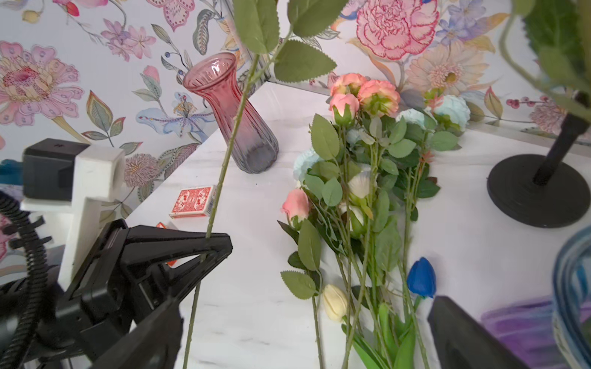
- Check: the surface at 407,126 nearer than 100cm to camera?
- Yes
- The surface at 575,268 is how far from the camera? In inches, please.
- Roughly 5.2in
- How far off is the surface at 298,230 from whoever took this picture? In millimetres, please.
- Roughly 407mm
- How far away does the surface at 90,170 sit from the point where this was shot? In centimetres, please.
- Roughly 16.3cm
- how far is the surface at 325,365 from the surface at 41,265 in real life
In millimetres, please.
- Roughly 305mm
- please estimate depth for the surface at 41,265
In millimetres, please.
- Roughly 179mm
